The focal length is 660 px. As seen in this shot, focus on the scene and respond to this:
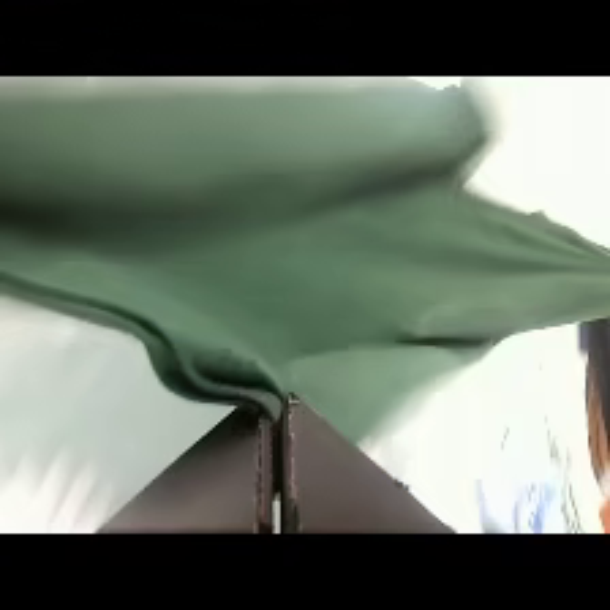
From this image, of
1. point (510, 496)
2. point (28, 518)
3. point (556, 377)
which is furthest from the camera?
point (556, 377)

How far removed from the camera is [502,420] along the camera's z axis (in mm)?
893

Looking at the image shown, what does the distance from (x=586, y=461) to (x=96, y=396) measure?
988mm

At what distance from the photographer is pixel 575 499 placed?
3.446ft

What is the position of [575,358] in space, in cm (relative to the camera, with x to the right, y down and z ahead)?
(51.5, 7.5, 115.5)

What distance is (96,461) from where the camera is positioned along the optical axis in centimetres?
40.1

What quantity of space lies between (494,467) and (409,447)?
8.55 inches

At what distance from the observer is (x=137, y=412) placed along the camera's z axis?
0.426 metres

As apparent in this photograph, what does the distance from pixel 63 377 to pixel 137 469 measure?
81 mm

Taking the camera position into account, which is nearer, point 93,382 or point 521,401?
point 93,382

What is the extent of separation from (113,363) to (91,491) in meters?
0.079

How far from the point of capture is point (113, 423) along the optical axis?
0.411 meters

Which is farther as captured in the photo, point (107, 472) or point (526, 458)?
point (526, 458)

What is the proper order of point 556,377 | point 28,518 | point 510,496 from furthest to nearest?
point 556,377 → point 510,496 → point 28,518

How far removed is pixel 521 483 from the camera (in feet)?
2.969

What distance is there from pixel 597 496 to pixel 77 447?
1.032 meters

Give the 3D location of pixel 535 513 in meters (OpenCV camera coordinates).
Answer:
(0.352, 0.278, 0.919)

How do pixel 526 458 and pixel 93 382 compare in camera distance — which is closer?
pixel 93 382

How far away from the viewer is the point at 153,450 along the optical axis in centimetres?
43.4

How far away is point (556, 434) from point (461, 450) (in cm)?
32.7

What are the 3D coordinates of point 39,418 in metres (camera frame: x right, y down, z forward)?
(-0.140, 0.059, 0.374)

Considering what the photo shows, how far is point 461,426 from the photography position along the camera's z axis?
801 mm

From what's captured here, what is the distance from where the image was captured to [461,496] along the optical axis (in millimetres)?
777
